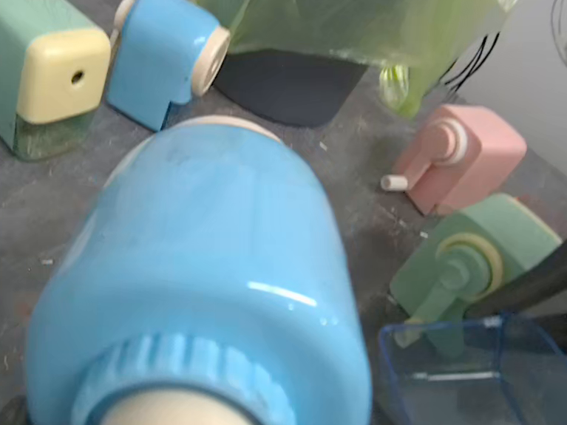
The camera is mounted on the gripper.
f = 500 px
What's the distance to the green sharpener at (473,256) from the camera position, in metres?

Estimated at 0.307 metres.

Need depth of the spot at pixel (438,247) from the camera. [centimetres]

Looks like 31.8 centimetres.

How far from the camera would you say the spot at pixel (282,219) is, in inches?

The depth is 3.5 inches.

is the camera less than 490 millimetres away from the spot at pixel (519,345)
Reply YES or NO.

YES

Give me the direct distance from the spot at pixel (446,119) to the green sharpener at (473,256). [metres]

Looks like 0.145 metres.

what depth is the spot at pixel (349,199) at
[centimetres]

The depth is 41.5 centimetres.

